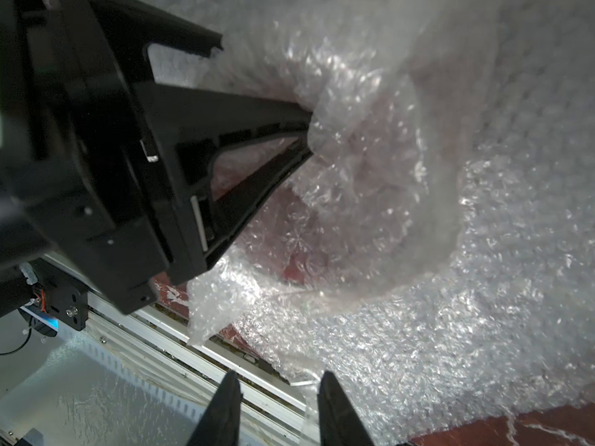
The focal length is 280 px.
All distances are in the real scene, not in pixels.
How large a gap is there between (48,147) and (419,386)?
267 mm

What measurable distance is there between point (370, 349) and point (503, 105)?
0.18 meters

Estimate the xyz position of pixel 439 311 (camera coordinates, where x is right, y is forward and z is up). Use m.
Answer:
(0.099, 0.202, -0.058)

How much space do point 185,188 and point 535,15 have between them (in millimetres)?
179

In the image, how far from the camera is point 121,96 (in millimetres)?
71

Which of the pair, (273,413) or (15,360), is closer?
(273,413)

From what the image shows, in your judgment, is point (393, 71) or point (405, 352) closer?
point (393, 71)

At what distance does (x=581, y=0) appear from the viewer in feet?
0.45

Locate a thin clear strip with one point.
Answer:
(307, 411)

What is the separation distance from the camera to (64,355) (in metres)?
0.38

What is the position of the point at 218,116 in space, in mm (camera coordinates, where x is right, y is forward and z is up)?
(-22, 74, 27)

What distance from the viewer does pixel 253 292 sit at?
0.425 ft

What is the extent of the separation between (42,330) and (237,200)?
1.530ft

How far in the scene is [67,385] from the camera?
40.8cm

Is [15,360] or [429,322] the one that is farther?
[15,360]

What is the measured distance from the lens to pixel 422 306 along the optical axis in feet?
0.67

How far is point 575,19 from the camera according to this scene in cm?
14.0

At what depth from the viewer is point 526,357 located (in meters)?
0.20
